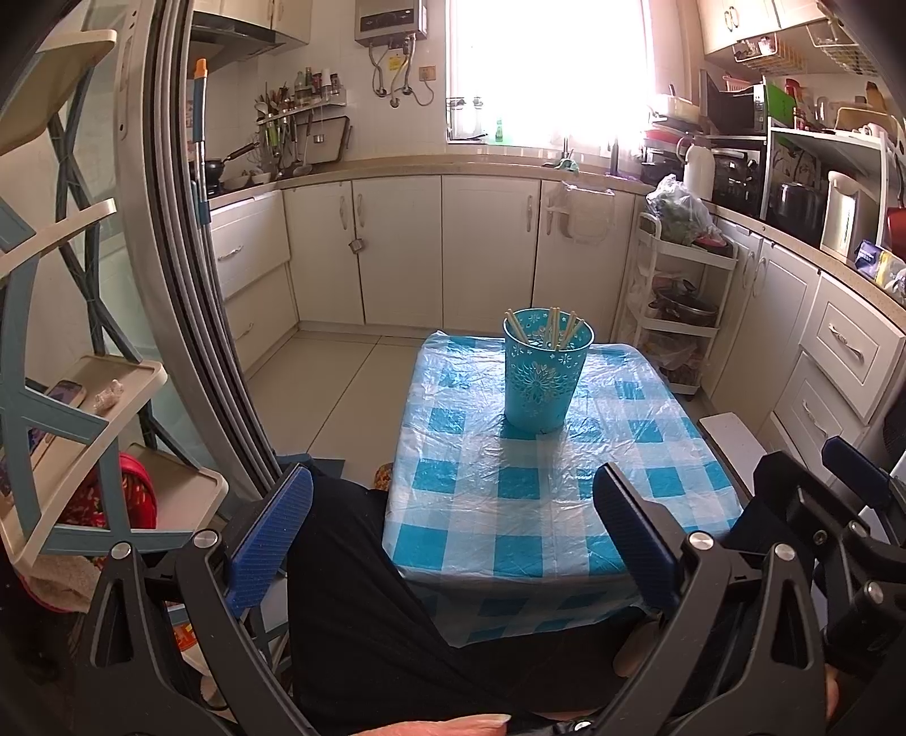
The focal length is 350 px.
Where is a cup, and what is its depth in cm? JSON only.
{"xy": [545, 378], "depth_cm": 45.0}
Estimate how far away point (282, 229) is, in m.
1.314
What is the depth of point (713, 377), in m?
1.065
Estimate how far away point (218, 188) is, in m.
1.089
